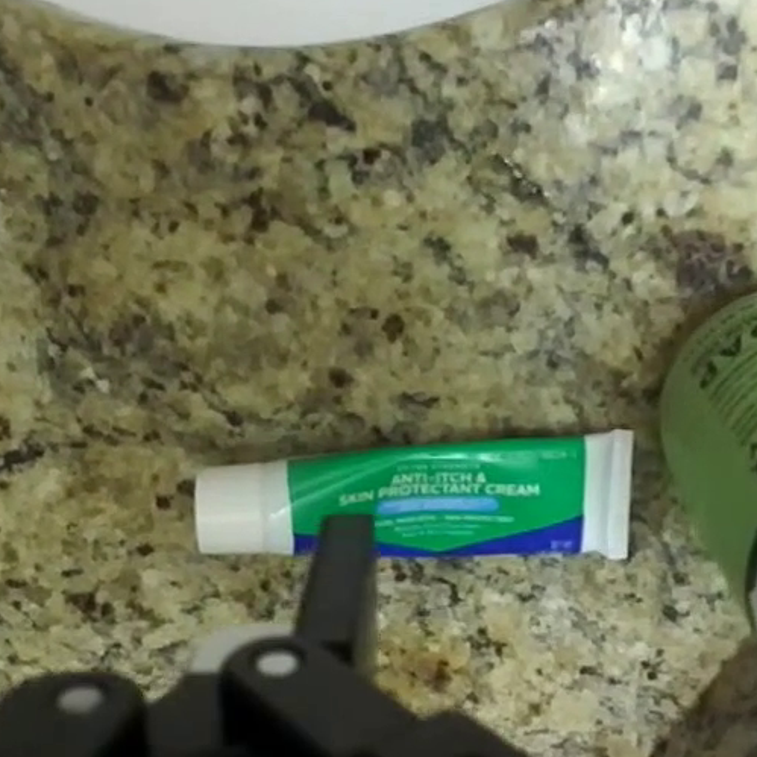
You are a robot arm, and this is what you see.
In the real world, the longest dimension of the green-and-white tube at (442, 496) is about 116 millimetres.
